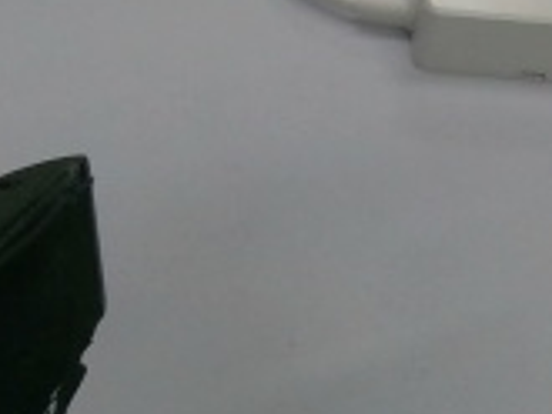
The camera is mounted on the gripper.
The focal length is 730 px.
How far from the camera would you say the surface at (x=486, y=158) is in millimetres?
Around 214 mm.
Estimate how far from the lens the surface at (x=81, y=81) is. Answer in millimetres.
Maybe 232 mm.
the depth at the surface at (x=449, y=171) in millimetres?
The camera is 210 mm from the surface at (x=449, y=171).
Estimate how far from the lens the surface at (x=406, y=272) is. Answer in millimetres.
About 188 mm from the camera.
Compute the depth of the surface at (x=419, y=138) in camera coordinates. Answer in millimetres.
Maybe 218 mm.
Measure how far the surface at (x=406, y=272) and the surface at (x=286, y=375) are from each other. Answer in millimetres.
approx 42 mm
Camera-to-surface at (x=286, y=375) range in millimetres?
I'd estimate 169 mm.
Would the surface at (x=289, y=225) be more than 100 mm from the camera in this shot? Reply YES or NO.
YES
